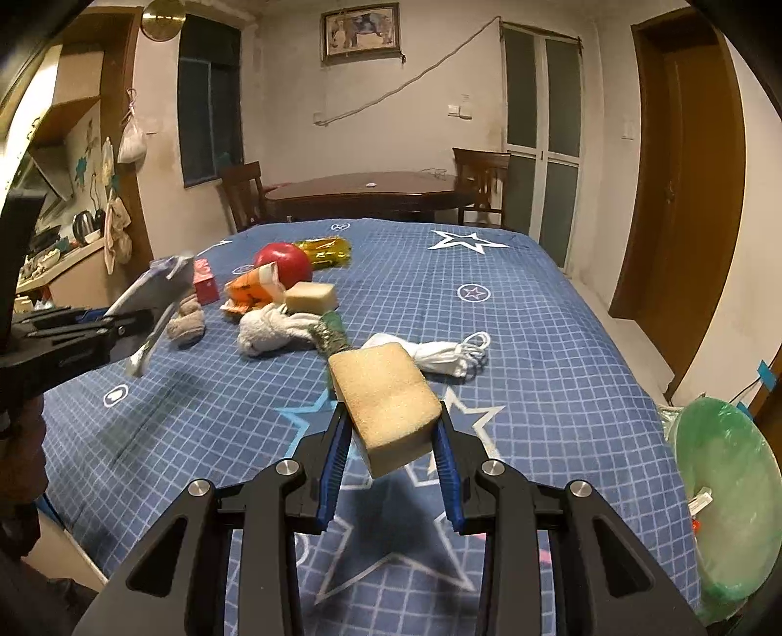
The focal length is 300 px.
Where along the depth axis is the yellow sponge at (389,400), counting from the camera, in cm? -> 10.7
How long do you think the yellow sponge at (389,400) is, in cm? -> 4.9
